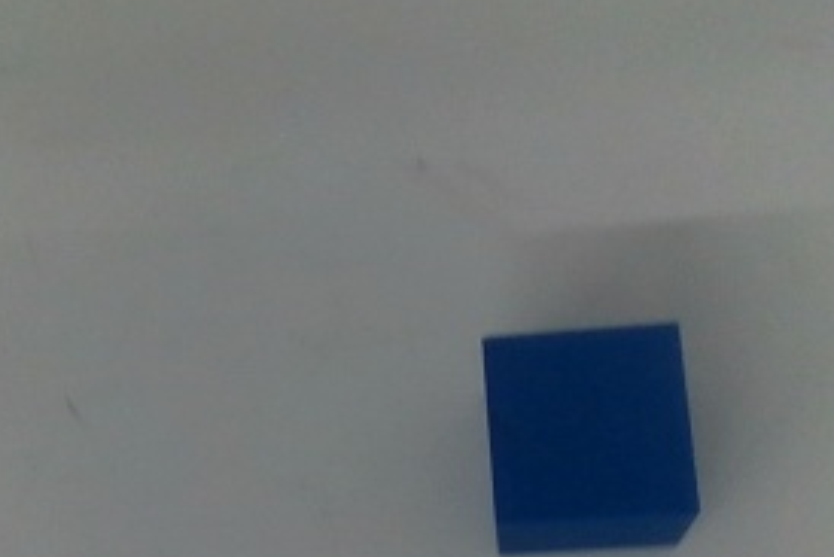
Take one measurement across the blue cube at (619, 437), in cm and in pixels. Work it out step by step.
Actual size ≈ 4.8 cm
Endpoints: (493, 447), (690, 432)
Apparent size = √((690 - 493)² + (447 - 432)²) = 198 px
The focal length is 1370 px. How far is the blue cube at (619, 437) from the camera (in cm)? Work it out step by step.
Distance from the camera = focal length × actual size / apparent size = 1370 × 4.8 / 198 = 33.2 cm
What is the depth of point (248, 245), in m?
0.418
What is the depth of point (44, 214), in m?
0.431
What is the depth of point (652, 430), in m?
0.337
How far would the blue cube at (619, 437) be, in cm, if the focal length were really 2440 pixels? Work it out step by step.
Distance from the camera = focal length × actual size / apparent size = 2440 × 4.8 / 198 = 59.2 cm
